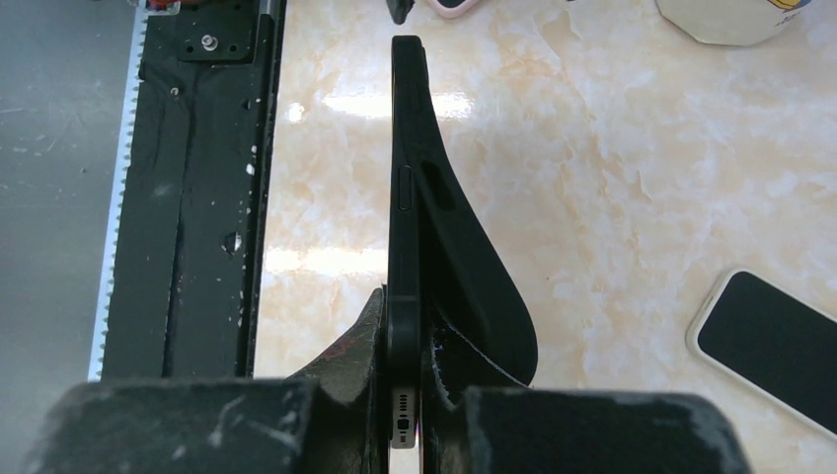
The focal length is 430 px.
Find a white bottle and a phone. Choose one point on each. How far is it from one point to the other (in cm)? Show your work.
White bottle: at (724, 22), depth ≈ 33.5 cm
Phone: at (762, 335), depth ≈ 30.6 cm
Difference across the image ≈ 24.2 cm
Depth difference = 33.5 - 30.6 = 2.9 cm
Distance = √(difference across the image² + depth difference²) = √(24.2² + 2.9²) = 24.4 cm
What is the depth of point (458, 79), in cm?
36.3
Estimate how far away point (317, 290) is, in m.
0.351
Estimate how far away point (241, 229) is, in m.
0.362
